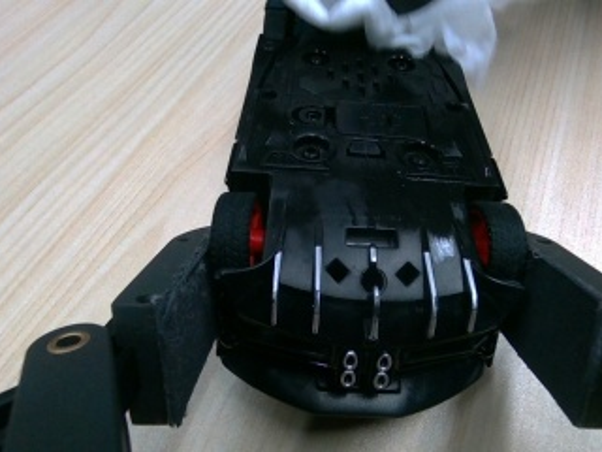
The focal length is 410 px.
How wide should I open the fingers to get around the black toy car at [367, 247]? 6.0 centimeters
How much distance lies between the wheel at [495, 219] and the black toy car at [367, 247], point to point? 2.7 centimeters
